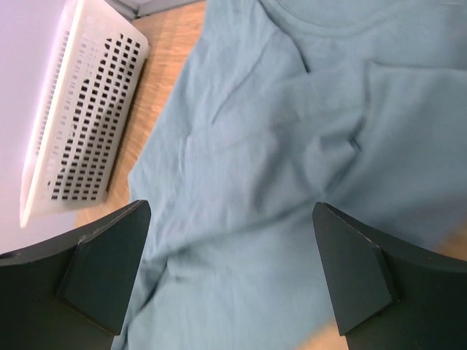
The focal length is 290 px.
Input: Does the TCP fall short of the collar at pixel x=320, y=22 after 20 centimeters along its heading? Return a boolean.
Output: False
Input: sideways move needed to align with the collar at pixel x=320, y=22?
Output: 6 centimeters right
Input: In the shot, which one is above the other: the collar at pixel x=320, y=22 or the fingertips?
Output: The collar at pixel x=320, y=22
